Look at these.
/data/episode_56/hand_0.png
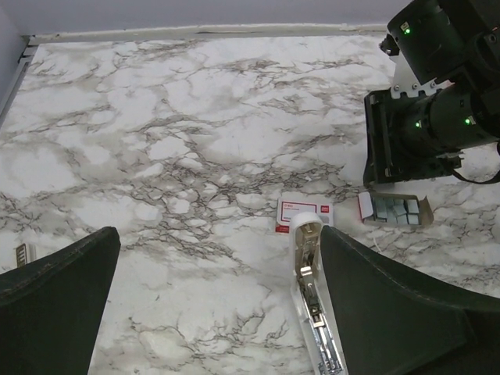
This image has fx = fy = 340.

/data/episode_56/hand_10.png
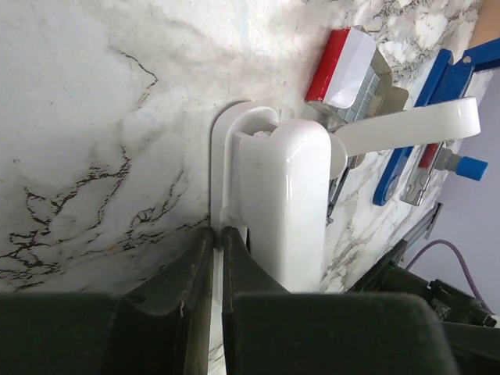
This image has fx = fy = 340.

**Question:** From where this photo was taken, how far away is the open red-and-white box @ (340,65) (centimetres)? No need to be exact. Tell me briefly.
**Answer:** Depth: 15 centimeters.

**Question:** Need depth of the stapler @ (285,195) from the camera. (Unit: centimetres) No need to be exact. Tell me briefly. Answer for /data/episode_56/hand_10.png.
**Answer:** Approximately 11 centimeters.

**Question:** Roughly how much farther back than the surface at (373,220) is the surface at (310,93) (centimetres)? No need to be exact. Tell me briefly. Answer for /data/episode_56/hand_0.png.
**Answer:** Roughly 12 centimeters farther from the camera.

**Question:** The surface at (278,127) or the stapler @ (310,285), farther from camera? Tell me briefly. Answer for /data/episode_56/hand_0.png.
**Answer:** The surface at (278,127) is further away.

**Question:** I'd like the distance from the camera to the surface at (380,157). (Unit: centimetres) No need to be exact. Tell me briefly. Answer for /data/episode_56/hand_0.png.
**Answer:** Close to 37 centimeters.

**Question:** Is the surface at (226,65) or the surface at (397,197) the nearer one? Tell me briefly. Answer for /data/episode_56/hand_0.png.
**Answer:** The nearer one is the surface at (397,197).

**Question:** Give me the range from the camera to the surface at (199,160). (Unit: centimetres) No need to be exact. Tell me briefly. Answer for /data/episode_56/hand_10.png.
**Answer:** Its depth is about 13 centimeters.

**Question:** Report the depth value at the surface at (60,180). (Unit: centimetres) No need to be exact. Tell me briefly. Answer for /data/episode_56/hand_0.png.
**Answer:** Around 45 centimeters.

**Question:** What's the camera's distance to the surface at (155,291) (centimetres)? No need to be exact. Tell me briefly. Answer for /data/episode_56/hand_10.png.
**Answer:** The surface at (155,291) sits about 8 centimeters away.

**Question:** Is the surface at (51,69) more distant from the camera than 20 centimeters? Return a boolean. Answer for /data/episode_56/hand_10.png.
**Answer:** False

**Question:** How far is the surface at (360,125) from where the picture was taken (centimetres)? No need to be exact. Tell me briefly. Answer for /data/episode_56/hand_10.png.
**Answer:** Approximately 16 centimeters.

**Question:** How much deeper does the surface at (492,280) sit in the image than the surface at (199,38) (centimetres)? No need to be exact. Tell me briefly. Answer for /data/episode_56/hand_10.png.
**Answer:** Close to 60 centimeters.

